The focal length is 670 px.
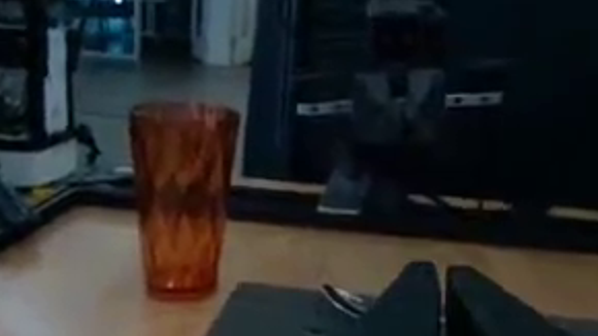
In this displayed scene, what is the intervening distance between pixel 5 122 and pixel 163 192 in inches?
117.44

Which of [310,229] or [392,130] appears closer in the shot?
[392,130]

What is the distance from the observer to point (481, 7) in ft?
3.28

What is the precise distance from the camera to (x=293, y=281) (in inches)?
24.63

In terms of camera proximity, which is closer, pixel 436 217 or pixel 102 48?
pixel 436 217

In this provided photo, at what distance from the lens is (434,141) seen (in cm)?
55.7

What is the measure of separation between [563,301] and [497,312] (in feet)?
1.90

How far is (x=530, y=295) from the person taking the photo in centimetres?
61.6

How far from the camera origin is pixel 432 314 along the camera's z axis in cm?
8.2

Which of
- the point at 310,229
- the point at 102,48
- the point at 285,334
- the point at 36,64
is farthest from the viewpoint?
the point at 102,48

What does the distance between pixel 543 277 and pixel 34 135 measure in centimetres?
297.3

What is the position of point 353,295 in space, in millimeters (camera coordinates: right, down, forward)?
(50, 115, 596)

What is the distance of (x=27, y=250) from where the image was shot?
664 mm

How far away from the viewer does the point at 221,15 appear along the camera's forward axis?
4591mm

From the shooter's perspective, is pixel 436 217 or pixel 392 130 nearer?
pixel 392 130

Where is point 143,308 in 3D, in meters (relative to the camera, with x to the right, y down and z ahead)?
(-0.124, 0.114, 0.557)

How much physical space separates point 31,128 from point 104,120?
53.4 cm

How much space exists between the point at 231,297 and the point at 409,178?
275 mm

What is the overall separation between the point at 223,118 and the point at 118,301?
174 mm

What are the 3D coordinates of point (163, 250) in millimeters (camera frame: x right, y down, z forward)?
(-110, 69, 573)

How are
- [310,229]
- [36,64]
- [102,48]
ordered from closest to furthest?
1. [310,229]
2. [36,64]
3. [102,48]

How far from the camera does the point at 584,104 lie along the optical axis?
0.99 metres

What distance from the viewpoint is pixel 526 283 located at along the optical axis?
64.5 cm
